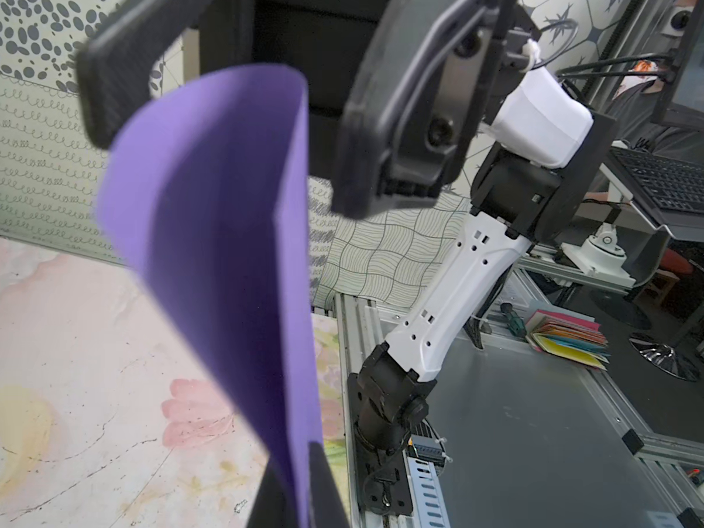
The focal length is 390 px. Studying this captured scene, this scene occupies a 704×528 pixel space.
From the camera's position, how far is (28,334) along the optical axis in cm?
51.9

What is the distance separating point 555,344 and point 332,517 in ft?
3.102

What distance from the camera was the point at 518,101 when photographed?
31.6 cm

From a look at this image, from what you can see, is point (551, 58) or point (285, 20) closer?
point (285, 20)

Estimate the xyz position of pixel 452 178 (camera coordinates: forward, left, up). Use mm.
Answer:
(146, -35, 29)

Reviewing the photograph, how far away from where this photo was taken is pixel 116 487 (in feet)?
1.385

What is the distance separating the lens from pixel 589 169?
1.331 ft

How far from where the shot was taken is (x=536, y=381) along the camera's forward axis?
2.720 ft

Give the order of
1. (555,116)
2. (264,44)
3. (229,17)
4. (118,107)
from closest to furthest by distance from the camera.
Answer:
(118,107) → (229,17) → (264,44) → (555,116)

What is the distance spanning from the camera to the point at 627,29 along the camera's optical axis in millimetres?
633

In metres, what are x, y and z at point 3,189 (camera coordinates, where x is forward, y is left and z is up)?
(0.682, 0.691, 0.136)

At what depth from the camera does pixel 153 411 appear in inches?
19.93

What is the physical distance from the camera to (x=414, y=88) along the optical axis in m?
0.068

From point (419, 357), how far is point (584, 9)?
1.833 ft

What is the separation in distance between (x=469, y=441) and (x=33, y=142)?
0.895 m

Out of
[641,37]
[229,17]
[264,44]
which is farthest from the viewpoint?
[641,37]

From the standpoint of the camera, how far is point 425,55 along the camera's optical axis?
0.229ft

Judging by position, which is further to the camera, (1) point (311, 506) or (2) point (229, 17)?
(2) point (229, 17)

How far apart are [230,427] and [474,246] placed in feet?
1.257

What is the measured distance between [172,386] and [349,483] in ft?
0.899

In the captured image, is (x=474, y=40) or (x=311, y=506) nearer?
(x=311, y=506)

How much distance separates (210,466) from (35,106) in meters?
0.641

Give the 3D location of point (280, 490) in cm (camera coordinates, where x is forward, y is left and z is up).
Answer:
(7.8, 1.5, -4.2)
